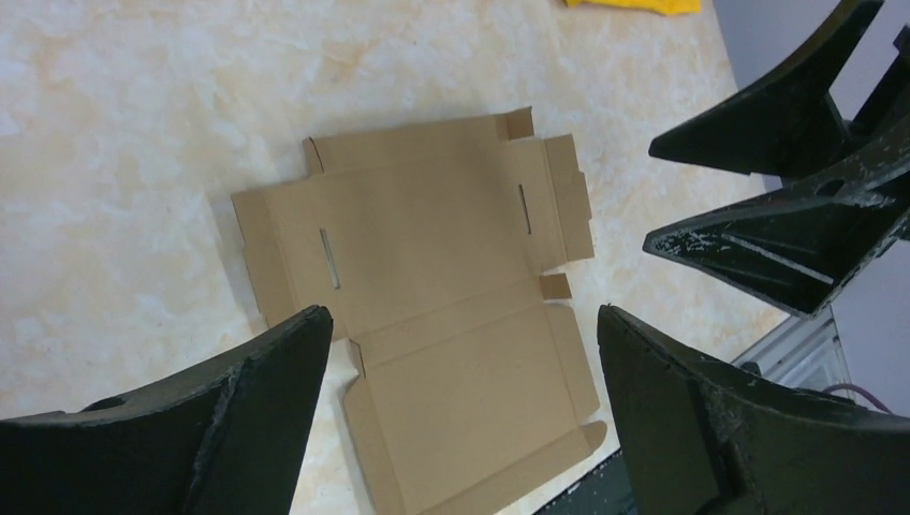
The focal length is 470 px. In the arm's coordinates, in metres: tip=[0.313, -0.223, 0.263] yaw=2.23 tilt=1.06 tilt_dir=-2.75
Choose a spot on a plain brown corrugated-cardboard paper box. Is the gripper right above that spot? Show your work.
Plain brown corrugated-cardboard paper box: at (437, 209)
Where the gripper would land: (329, 318)
Gap right in the picture ≈ 0.090 m
Gap up in the picture ≈ 0.097 m
Picture right, in the arm's axes = (cos(yaw), sin(yaw)) = (cos(2.23), sin(2.23)) = (-0.612, 0.790)
Picture up, in the arm's axes = (-sin(yaw), cos(yaw)) = (-0.790, -0.612)
Move = gap right × picture right + gap up × picture up = 0.090 × (-0.612, 0.790) + 0.097 × (-0.790, -0.612) = (-0.132, 0.012) m
Goal = tip + move = (0.313, -0.223) + (-0.132, 0.012) = (0.181, -0.211) m
Length of the move = √((-0.132)² + 0.012²) = 0.133 m
Lined up (within 0.02 m)? 0.133 ≥ 0.02, so no
